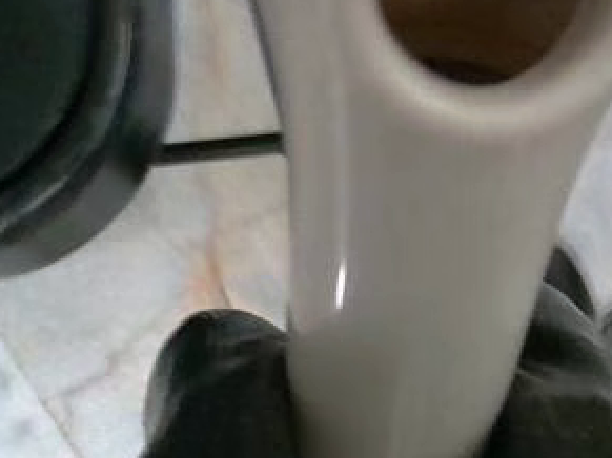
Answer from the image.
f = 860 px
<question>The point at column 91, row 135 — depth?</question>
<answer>Approx. 27.7 centimeters.</answer>
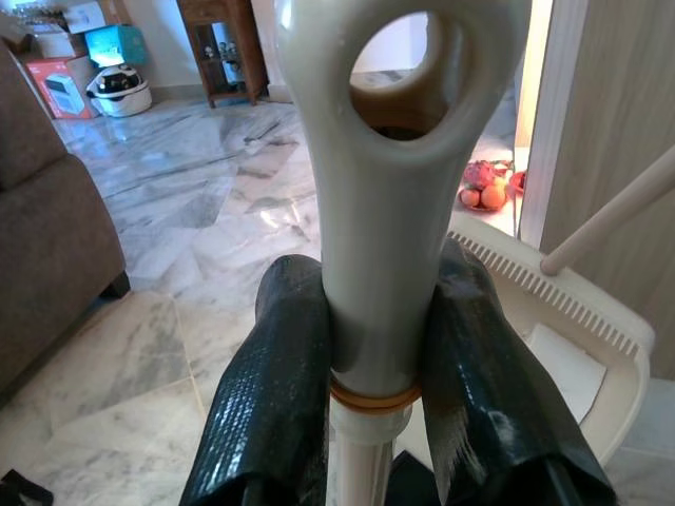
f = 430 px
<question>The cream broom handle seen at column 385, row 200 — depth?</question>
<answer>Approx. 6.1 centimeters.</answer>
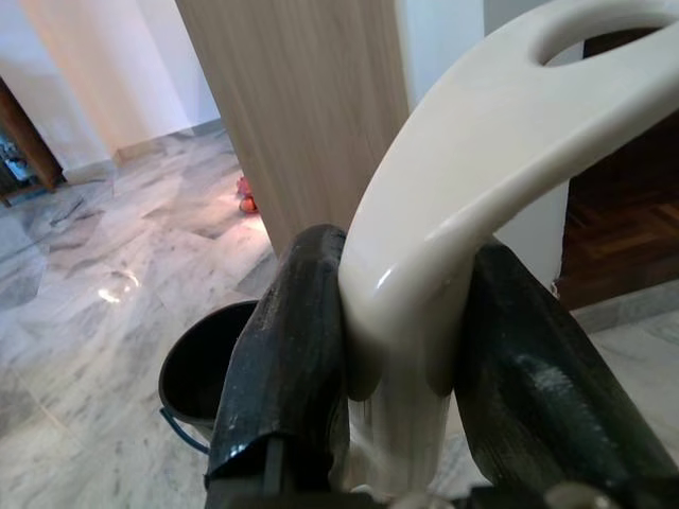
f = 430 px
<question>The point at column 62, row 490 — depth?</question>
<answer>Approx. 98.9 centimeters.</answer>
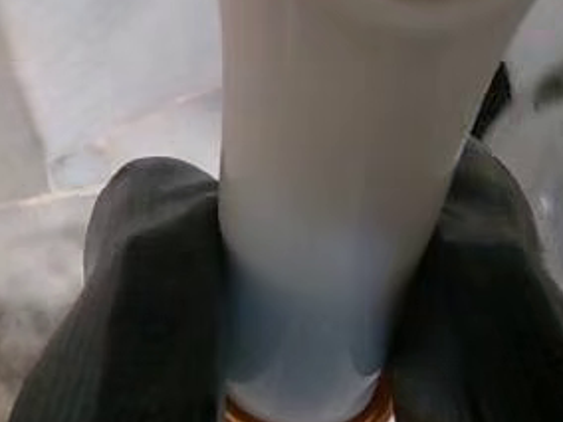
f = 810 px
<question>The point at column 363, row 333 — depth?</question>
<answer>Approx. 8.5 centimeters.</answer>
